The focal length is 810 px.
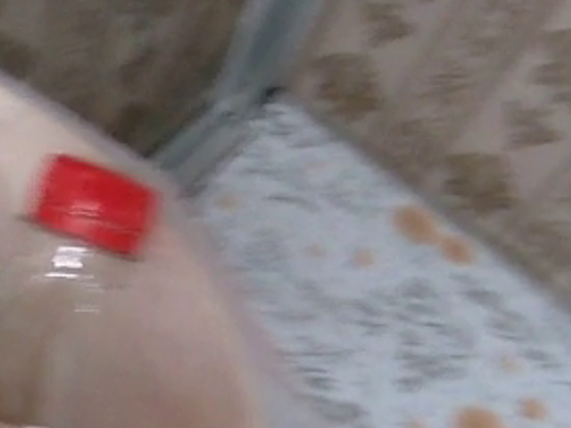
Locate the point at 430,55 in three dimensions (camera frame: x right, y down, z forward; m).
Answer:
(0.114, -0.124, 0.664)

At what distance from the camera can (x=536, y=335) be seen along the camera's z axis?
0.654 meters

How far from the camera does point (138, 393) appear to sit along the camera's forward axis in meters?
0.214

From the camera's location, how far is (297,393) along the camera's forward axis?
0.541 meters

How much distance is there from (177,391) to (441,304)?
456 millimetres

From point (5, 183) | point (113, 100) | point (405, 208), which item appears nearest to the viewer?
point (5, 183)

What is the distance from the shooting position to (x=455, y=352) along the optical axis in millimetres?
615

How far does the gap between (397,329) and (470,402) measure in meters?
0.075

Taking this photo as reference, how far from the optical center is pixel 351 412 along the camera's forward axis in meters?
0.551

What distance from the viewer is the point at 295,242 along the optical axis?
2.050 feet

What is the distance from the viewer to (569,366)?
0.647 metres

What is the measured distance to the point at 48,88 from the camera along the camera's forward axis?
1.521 feet

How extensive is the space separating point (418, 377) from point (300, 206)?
16.2cm

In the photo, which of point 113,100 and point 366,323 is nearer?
point 113,100

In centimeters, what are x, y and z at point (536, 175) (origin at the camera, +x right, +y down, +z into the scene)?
(20.3, -2.9, 67.4)

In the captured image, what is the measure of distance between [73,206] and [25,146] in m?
0.035

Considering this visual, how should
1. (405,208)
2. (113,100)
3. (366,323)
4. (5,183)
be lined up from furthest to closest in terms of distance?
1. (405,208)
2. (366,323)
3. (113,100)
4. (5,183)

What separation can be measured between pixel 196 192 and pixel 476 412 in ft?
0.869

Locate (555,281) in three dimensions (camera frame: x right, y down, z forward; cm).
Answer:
(23.5, 6.0, 71.6)

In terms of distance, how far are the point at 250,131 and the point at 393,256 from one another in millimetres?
156

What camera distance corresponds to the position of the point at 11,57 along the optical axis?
408mm

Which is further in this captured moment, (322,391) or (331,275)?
(331,275)
